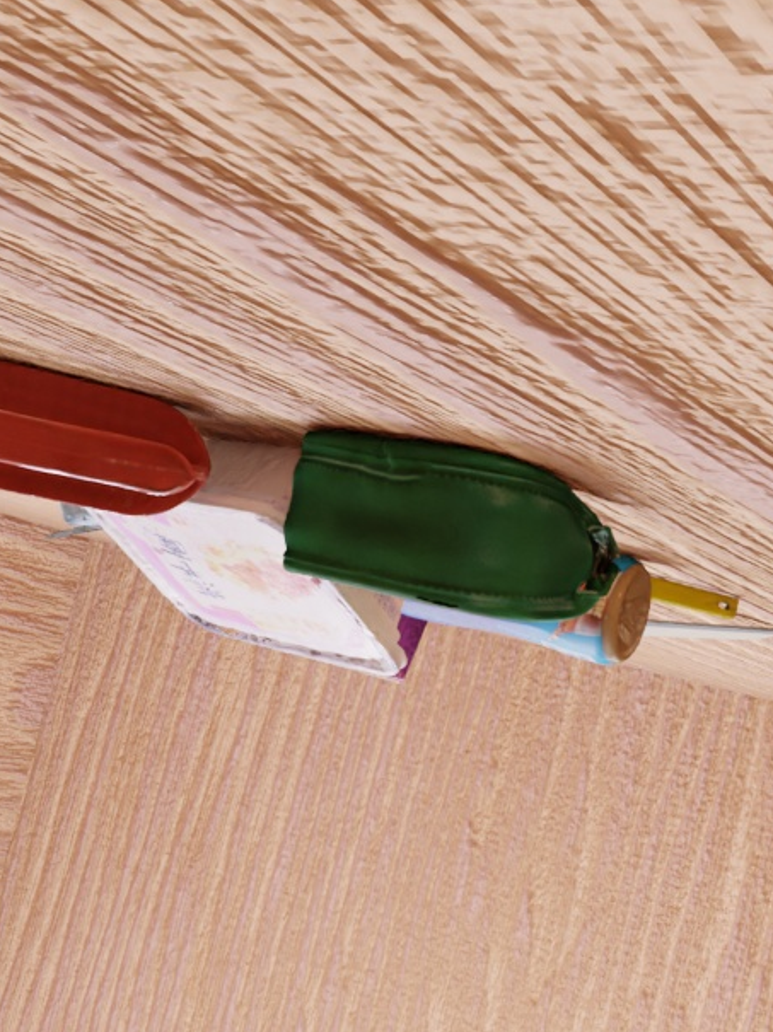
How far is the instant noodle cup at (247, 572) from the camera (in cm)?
83.2
